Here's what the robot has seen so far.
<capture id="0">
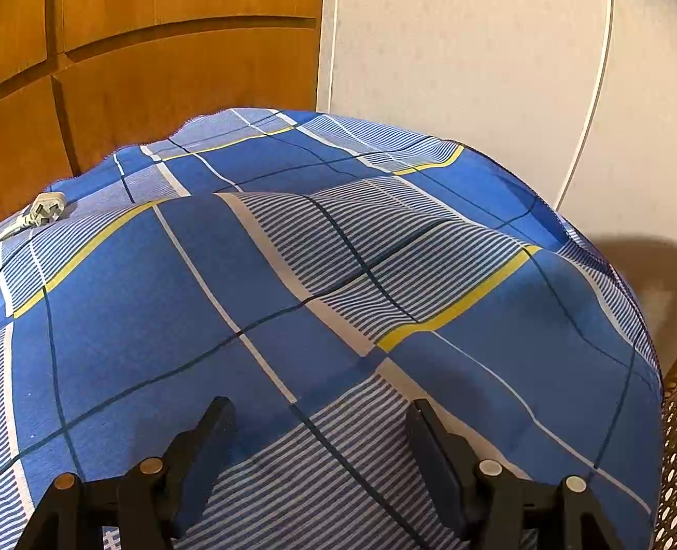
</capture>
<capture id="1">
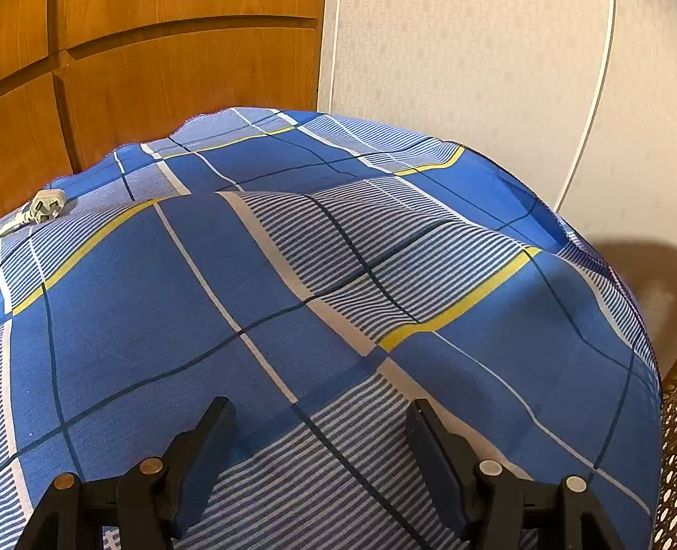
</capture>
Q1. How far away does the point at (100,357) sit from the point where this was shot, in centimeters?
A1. 11.8 centimeters

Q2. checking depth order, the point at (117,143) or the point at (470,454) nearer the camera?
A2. the point at (470,454)

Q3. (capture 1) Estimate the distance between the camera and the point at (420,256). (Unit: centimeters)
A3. 17.6 centimeters

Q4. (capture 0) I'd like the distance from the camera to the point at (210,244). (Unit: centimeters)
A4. 16.9 centimeters

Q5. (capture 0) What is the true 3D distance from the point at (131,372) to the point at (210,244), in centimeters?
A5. 8.2 centimeters

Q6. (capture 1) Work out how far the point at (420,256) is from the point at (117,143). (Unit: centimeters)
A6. 39.4 centimeters

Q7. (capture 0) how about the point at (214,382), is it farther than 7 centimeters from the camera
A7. yep

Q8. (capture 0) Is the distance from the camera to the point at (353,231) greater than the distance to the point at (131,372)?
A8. yep

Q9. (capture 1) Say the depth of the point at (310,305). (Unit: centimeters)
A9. 15.7 centimeters

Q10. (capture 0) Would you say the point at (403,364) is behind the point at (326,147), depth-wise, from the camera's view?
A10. nope

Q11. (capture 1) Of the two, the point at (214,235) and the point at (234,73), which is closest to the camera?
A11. the point at (214,235)

